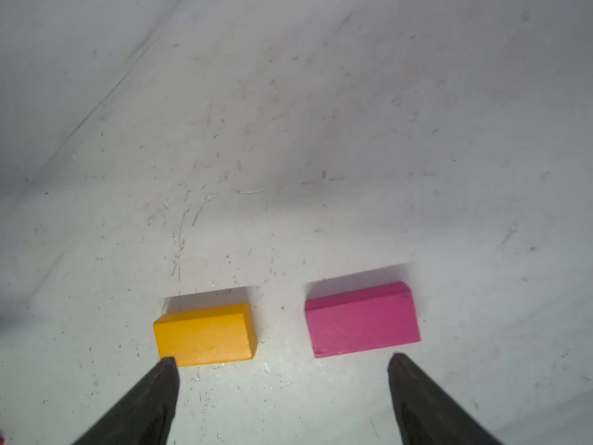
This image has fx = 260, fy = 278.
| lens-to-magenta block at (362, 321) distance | 5.7in |
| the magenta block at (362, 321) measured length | 2.4in |
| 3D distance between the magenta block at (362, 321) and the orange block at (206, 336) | 3.7in |
